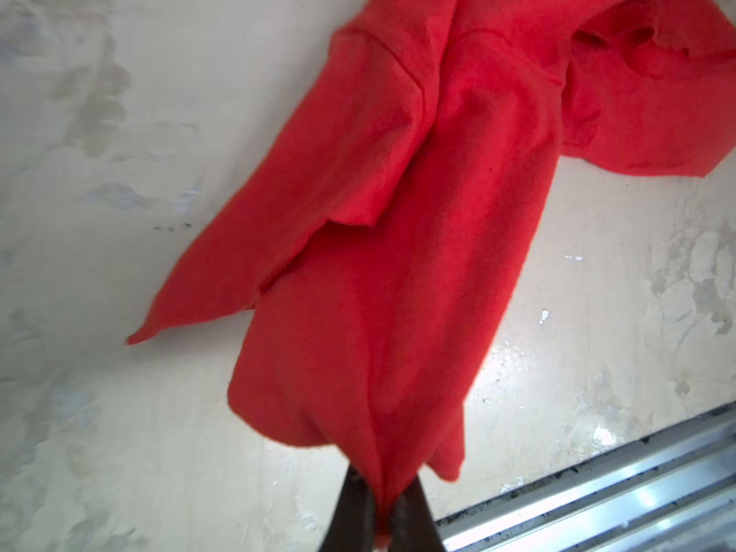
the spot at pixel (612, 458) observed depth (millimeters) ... 238
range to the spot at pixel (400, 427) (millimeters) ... 104
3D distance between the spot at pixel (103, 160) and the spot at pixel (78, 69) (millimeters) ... 57
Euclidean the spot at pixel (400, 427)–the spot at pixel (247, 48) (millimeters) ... 239
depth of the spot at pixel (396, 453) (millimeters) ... 90
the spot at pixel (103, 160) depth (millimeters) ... 201
